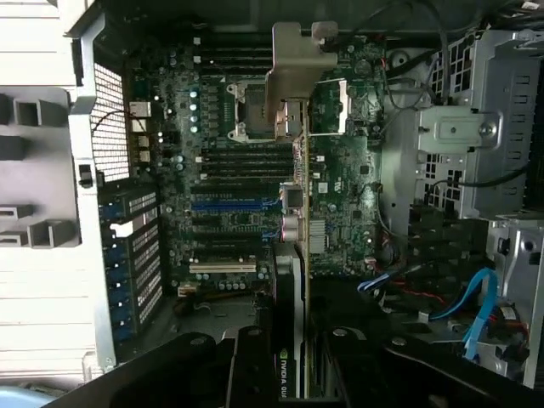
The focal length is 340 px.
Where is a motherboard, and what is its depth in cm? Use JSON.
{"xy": [205, 144], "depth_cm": 41.9}
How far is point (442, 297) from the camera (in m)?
0.379
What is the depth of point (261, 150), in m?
0.421
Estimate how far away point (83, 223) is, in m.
0.281
